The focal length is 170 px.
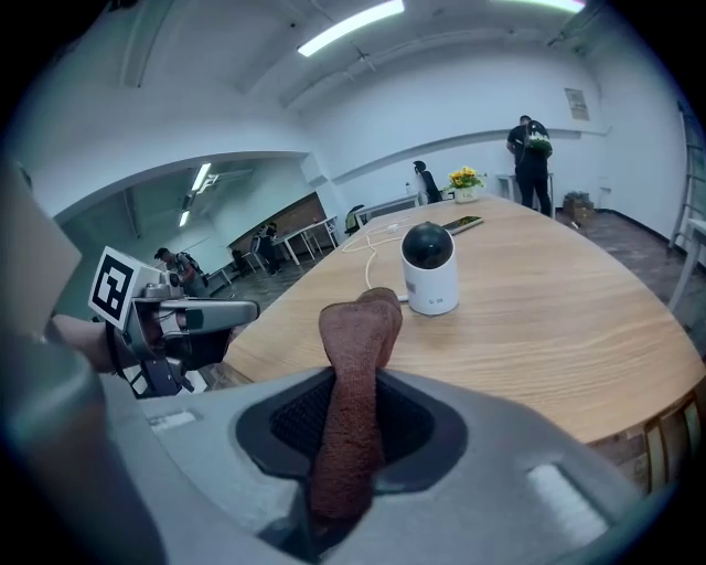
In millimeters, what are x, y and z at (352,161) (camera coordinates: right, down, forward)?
(-65, -2327, 2727)

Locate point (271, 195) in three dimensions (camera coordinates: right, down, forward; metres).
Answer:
(-2.172, -2.298, 3.740)

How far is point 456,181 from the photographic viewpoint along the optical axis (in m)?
0.67

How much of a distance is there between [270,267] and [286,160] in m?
2.60

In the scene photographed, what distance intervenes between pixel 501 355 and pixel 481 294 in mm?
104

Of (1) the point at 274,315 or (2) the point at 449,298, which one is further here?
(1) the point at 274,315

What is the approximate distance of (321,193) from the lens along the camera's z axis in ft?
10.60

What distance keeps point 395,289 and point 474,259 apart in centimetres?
17.1

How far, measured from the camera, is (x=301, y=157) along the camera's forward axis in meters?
2.71

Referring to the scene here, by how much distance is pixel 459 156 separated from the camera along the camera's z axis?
2.07m

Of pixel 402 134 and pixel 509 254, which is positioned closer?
pixel 509 254

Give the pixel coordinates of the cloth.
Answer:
[353, 375]

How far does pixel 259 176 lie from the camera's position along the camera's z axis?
3.49 meters

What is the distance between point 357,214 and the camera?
8.050 feet

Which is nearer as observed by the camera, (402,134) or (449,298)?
(449,298)

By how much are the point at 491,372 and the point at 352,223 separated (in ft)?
10.86

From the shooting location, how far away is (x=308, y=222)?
389.2 centimetres

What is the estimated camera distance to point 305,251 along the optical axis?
4528mm
